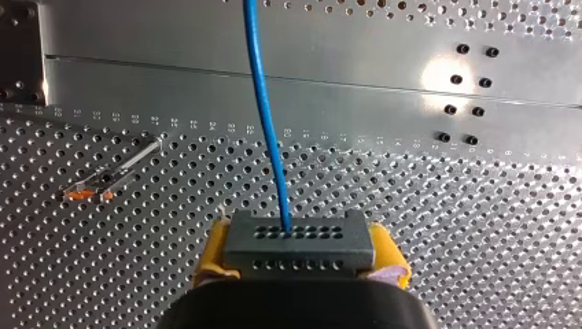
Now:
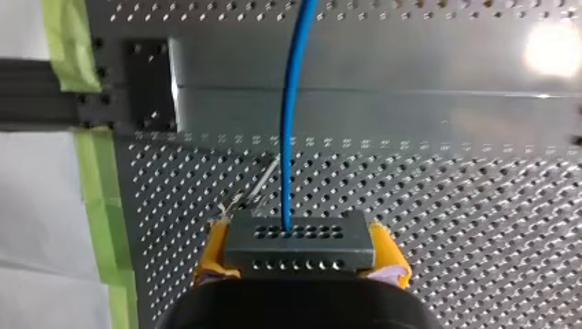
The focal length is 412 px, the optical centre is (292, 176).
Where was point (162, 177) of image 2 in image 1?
[27, 155]
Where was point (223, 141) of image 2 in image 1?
[98, 119]
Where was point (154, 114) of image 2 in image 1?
[18, 85]
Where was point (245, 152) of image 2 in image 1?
[122, 132]
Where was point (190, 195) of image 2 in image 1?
[59, 176]
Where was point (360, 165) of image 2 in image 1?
[243, 149]
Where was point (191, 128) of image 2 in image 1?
[62, 102]
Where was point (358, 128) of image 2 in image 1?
[242, 112]
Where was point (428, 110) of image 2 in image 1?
[308, 98]
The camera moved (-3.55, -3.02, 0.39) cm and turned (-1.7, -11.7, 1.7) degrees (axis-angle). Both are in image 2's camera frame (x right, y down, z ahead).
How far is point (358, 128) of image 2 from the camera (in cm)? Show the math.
Same point in image 1: (242, 112)
Lens distortion: small
Without the rotation = (242, 112) rotated by (1.7, 11.7, -1.7) degrees = (324, 100)
Parallax in x = 324 - 358 = -34 px
Pixels from centre = 324 - 292 = 32 px
Depth = (focal length * move right - pixels from centre * move ahead) / parallax = (412 * (-3.55) - 32 * 0.39) / (-34) = (-1462.6 - 12.48) / (-34) = -1475.08 / (-34) = 43.4 cm
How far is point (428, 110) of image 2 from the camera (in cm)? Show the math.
Same point in image 1: (308, 98)
Lens distortion: small
Without the rotation = (308, 98) rotated by (1.7, 11.7, -1.7) degrees = (392, 81)
Parallax in x = 392 - 428 = -36 px
Pixels from centre = 392 - 292 = 100 px
Depth = (focal length * move right - pixels from centre * move ahead) / parallax = (412 * (-3.55) - 100 * 0.39) / (-36) = (-1462.6 - 39) / (-36) = -1501.6 / (-36) = 41.7 cm
